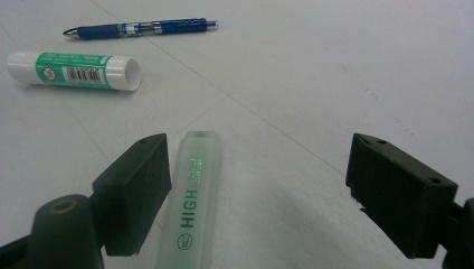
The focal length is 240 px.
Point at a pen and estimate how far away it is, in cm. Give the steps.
Position in the image: (139, 28)
Edges: (64, 34), (217, 24)
Size in pixels = √((217 − 64)² + (34 − 24)²) = 153 px
Real size ≈ 15.0 cm
Depth = focal length × real size / size in pixels = 240 × 15.0 / 153 = 23.5 cm
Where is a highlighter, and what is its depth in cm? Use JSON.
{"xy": [192, 202], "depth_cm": 12.0}
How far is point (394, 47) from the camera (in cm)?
20.9
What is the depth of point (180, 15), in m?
0.255
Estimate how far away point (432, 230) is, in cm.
6.5
